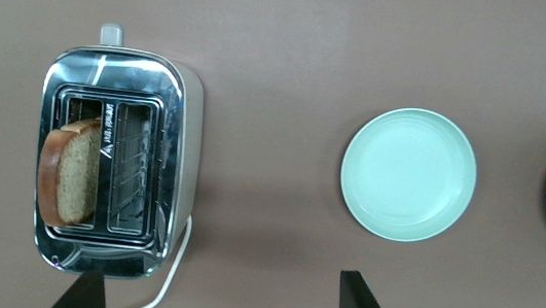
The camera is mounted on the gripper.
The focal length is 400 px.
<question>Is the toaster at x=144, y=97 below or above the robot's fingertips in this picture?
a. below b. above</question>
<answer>b. above</answer>
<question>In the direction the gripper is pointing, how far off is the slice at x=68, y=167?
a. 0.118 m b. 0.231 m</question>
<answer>b. 0.231 m</answer>
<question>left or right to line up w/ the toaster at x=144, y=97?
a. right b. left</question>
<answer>b. left</answer>
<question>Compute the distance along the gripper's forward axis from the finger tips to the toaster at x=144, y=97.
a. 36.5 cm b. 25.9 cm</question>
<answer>b. 25.9 cm</answer>
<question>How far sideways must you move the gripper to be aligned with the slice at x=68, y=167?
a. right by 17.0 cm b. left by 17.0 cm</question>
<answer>b. left by 17.0 cm</answer>
